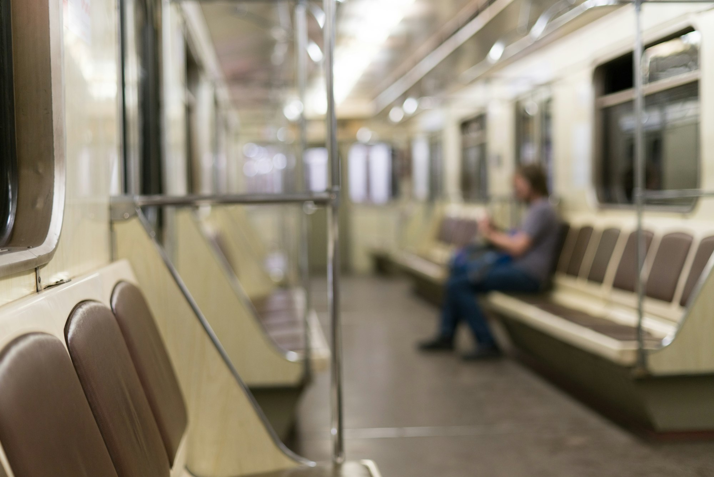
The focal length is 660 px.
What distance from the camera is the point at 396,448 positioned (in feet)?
10.7

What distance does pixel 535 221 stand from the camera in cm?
520

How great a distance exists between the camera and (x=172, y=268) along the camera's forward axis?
1.89m

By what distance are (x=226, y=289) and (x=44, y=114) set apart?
1.93m

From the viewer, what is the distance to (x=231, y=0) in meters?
4.19

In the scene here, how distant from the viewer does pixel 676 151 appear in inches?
157

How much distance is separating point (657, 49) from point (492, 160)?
3.97 meters

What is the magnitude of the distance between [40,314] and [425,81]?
7.25 metres

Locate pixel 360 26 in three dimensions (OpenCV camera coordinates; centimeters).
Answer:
(4, -226, 700)

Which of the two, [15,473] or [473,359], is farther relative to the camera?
[473,359]

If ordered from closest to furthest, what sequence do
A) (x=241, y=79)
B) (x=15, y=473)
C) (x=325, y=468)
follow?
1. (x=15, y=473)
2. (x=325, y=468)
3. (x=241, y=79)

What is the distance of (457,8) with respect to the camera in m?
6.25

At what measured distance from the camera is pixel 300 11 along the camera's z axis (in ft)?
11.0

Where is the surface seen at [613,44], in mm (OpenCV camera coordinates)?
(1950, -1470, 4992)

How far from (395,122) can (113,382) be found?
989cm

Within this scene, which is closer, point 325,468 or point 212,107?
point 325,468

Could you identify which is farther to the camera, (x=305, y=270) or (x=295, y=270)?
(x=295, y=270)

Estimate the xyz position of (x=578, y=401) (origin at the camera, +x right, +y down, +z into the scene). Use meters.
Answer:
(1.34, 0.98, 3.97)

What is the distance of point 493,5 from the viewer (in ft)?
16.9

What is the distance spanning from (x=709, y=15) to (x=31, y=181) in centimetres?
331

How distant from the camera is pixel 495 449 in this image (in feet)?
10.5

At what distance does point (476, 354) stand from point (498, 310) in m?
0.40

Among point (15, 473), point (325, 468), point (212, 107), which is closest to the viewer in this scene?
point (15, 473)
